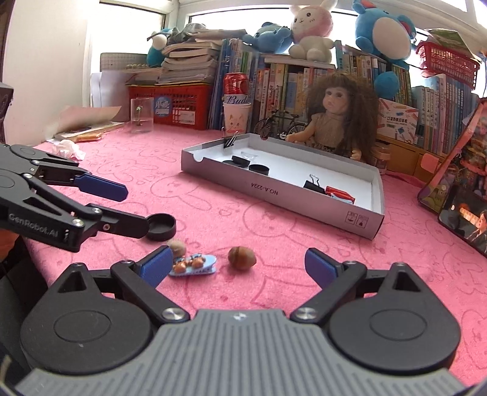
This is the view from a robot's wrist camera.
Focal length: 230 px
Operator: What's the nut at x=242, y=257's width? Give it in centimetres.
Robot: Somewhere near 2.4 cm.
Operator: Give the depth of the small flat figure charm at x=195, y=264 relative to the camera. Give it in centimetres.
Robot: About 16.7 cm.
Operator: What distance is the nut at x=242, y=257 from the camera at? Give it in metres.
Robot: It's about 0.180 m away.
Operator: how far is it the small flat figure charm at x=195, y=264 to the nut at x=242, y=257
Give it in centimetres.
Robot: The distance is about 3.9 cm.
